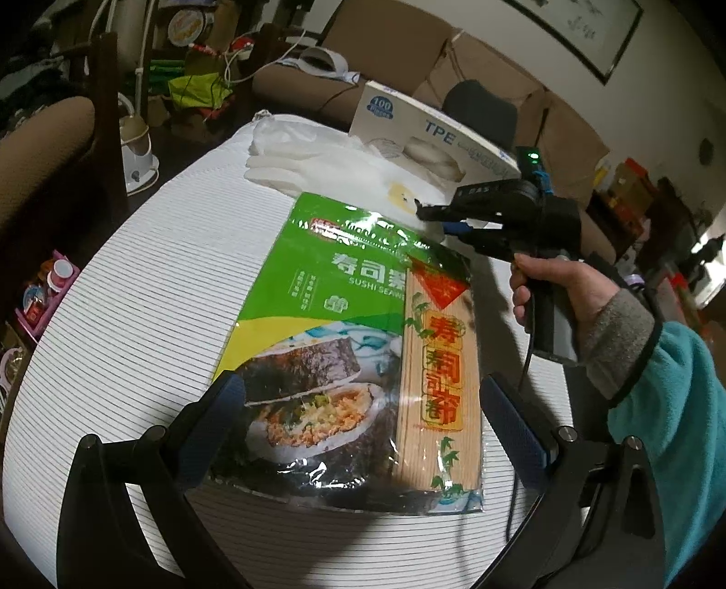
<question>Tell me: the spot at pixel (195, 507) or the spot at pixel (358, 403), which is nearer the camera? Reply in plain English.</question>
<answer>The spot at pixel (195, 507).</answer>
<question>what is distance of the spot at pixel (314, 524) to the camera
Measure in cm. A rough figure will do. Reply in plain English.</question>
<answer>It's about 13 centimetres away.</answer>
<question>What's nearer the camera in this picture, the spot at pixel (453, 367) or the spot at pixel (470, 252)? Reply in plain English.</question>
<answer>The spot at pixel (453, 367) is nearer the lens.</answer>
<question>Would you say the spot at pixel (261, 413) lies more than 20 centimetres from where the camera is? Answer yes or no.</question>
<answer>no</answer>
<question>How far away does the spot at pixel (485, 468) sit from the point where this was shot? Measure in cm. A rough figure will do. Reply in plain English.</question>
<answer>Looks like 19 centimetres.</answer>
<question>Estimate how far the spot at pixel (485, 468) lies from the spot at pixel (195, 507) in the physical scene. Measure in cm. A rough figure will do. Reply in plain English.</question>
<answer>It comes to 22 centimetres.</answer>
